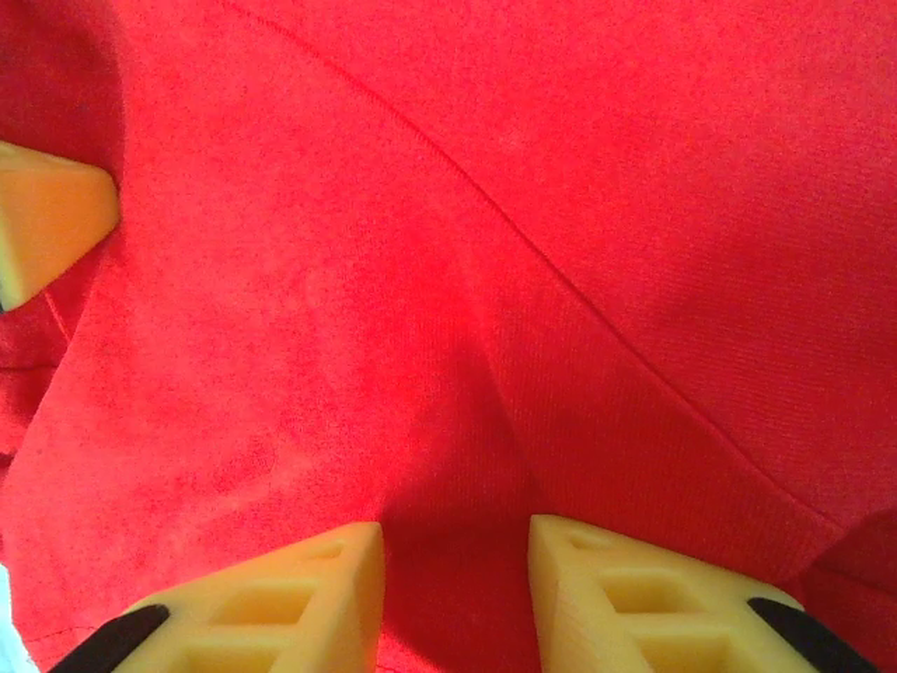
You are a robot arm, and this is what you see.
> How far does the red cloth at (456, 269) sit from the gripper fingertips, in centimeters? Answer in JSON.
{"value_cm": 4.7}
